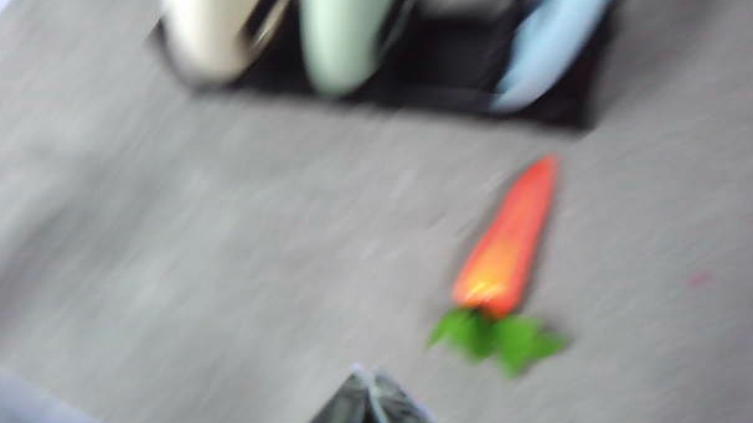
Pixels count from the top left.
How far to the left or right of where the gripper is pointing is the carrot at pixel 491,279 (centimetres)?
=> 8.2 centimetres right.
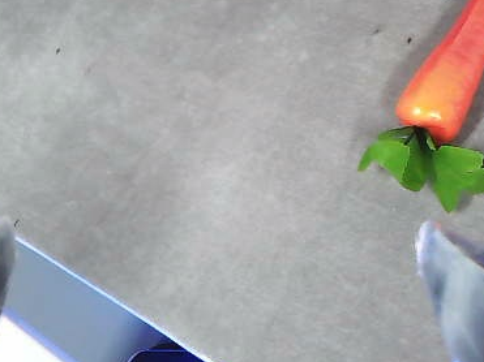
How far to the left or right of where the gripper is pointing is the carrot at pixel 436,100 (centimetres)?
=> 12.9 centimetres right.
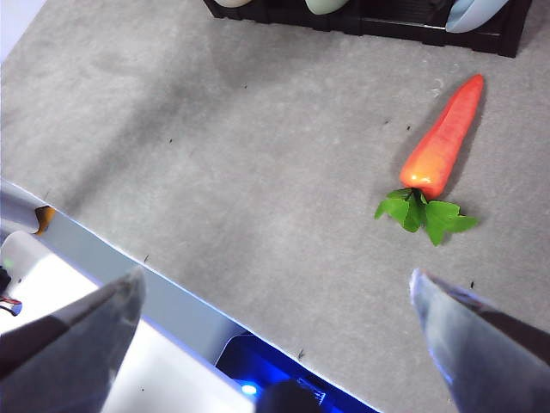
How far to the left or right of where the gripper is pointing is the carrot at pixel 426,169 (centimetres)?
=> 12.8 centimetres right.
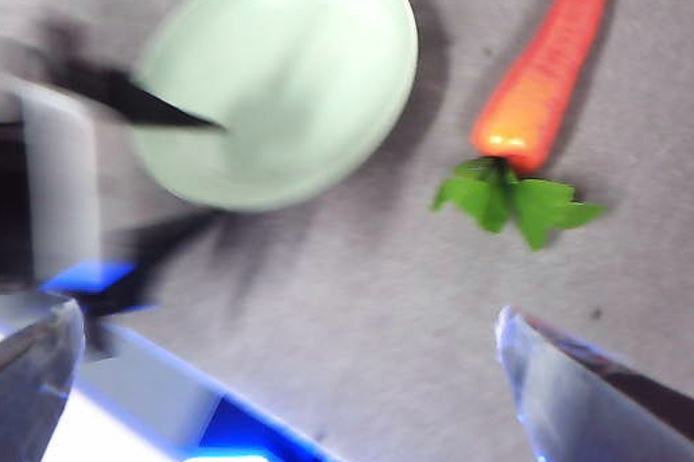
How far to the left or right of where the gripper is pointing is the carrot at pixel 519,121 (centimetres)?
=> 11.7 centimetres right.
